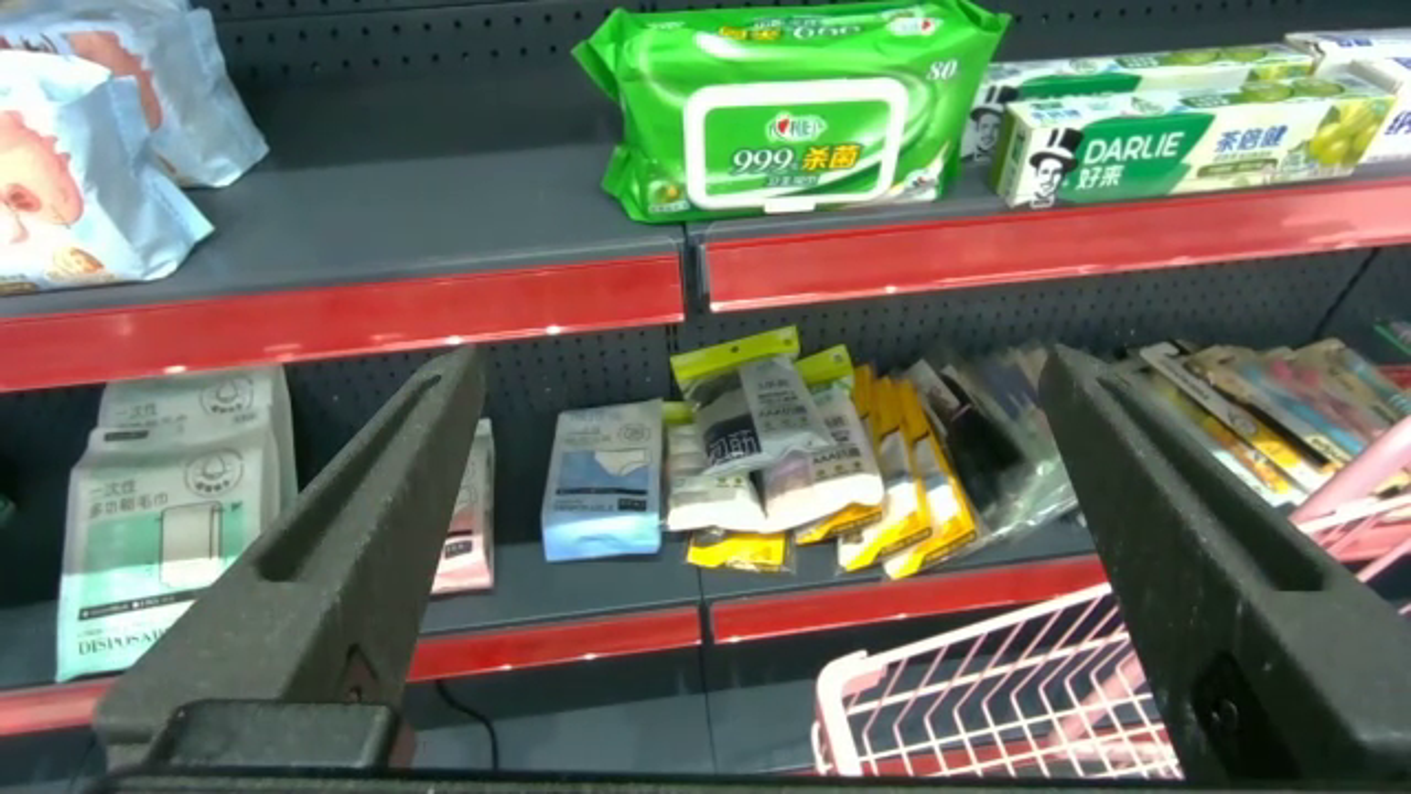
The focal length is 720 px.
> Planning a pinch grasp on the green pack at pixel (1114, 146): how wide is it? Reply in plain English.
To grasp the green pack at pixel (1114, 146), the gripper must open about 2.2 inches.
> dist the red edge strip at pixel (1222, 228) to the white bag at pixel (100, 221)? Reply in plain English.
The real-world distance between the red edge strip at pixel (1222, 228) and the white bag at pixel (100, 221) is approximately 24.9 inches.
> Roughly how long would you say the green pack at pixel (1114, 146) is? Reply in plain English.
Lengthwise, the green pack at pixel (1114, 146) comes in at around 9.0 inches.
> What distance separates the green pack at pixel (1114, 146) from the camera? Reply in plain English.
From the viewpoint of this photo, the green pack at pixel (1114, 146) is 15.5 inches away.
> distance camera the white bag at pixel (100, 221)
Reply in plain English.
The white bag at pixel (100, 221) lies at roughly 14.7 inches from the camera.
